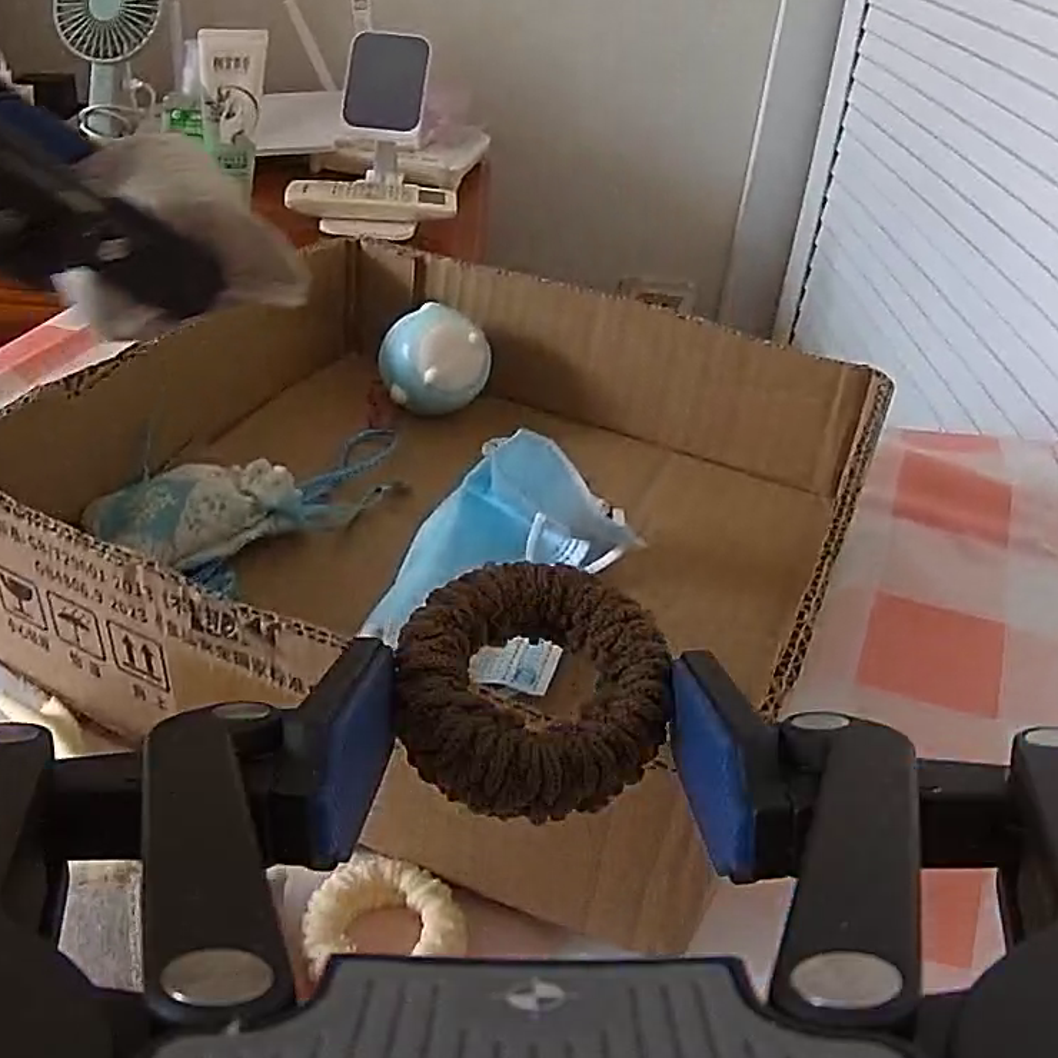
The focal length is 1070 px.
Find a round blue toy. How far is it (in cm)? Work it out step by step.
Position in the image: (436, 366)
Edge pixels: (394, 401), (473, 322)
Apparent size = √((473 − 394)² + (401 − 322)²) = 112 px
Physical size ≈ 4.6 cm
Distance = focal length × physical size ÷ apparent size = 1070 × 4.6 ÷ 112 = 43.9 cm
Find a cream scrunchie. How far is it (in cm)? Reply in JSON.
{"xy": [386, 917], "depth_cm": 25.7}
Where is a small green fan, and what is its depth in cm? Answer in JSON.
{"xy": [110, 9], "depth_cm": 78.3}
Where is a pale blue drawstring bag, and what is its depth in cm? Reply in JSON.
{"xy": [193, 516], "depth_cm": 33.9}
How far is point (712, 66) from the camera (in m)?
1.015
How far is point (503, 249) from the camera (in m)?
1.114
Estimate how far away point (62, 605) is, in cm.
27.8
